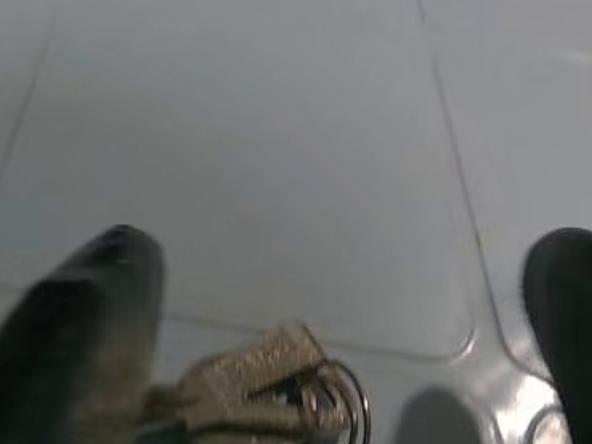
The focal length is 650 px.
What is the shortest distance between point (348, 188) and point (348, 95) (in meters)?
0.030

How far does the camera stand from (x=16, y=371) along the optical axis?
62mm

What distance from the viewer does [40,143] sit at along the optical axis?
0.463 feet

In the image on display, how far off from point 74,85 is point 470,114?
95 millimetres

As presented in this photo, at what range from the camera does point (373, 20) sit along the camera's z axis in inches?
7.02

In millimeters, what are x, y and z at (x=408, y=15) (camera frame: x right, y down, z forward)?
(31, -58, 181)

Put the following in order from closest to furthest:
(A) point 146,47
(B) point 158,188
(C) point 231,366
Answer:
(C) point 231,366, (B) point 158,188, (A) point 146,47

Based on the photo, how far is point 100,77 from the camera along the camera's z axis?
156mm

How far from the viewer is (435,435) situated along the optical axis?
0.105 meters

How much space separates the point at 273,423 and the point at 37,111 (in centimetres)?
9.1

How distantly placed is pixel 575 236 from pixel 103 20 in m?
0.128

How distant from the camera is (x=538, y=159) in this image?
0.150m

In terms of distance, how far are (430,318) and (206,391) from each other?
0.043 m

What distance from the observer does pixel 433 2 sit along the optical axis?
0.186 metres

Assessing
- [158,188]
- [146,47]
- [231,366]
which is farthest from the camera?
[146,47]

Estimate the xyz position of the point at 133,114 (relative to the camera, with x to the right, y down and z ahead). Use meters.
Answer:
(-0.037, -0.025, 0.149)

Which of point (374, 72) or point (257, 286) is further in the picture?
point (374, 72)

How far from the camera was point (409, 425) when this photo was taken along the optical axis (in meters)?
0.105

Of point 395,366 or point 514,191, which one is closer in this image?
point 395,366

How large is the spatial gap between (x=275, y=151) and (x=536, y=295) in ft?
0.211

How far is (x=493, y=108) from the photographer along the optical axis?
0.159 meters

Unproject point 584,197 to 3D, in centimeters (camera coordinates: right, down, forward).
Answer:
(6.4, -0.5, 14.3)
